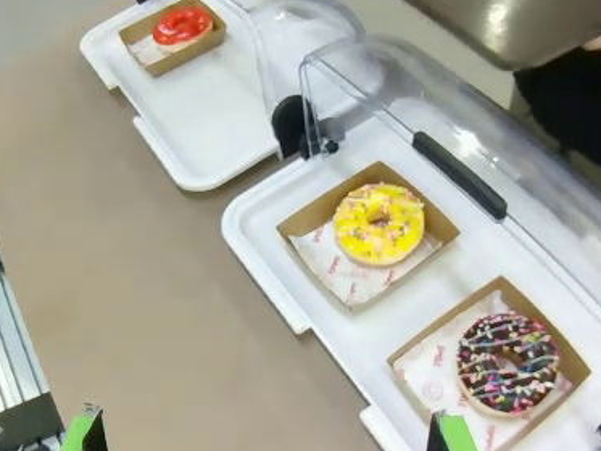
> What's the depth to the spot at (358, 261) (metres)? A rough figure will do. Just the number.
0.59
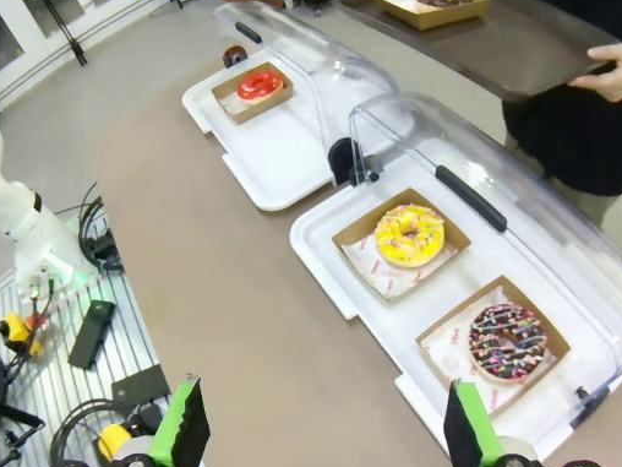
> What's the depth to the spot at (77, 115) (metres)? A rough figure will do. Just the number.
2.75
